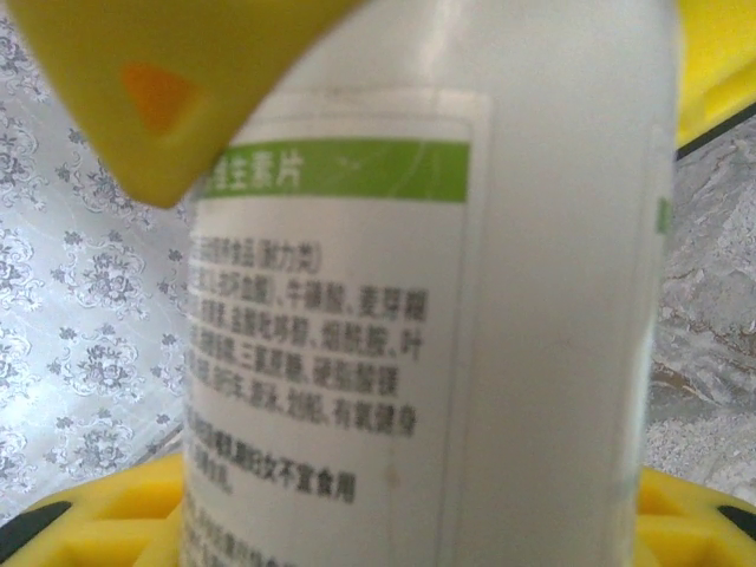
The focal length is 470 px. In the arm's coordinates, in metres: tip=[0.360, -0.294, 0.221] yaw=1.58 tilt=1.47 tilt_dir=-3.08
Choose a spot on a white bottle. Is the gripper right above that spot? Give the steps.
White bottle: at (429, 241)
Going straight down, the gripper lands: below the picture
Error right in the picture: about 0.028 m
Error up in the picture: about -0.021 m, ignoring height (the point only appears above the landing spot because of the viewpoint)
Picture right, in the arm's axes = (cos(yaw), sin(yaw)) = (cos(1.58), sin(1.58)) = (-0.009, 1.000)
Picture up, in the arm's axes = (-sin(yaw), cos(yaw)) = (-1.000, -0.009)
Move = error right * picture right + error up * picture up = 0.028 * (-0.009, 1.000) + (-0.021) * (-1.000, -0.009) = (0.021, 0.028) m
New position = tip + move = (0.360, -0.294) + (0.021, 0.028) = (0.381, -0.266) m
Length of the move = sqrt(0.021^2 + 0.028^2) = 0.035 m
Lined up (within 0.02 m)? 0.035 >= 0.02, so no
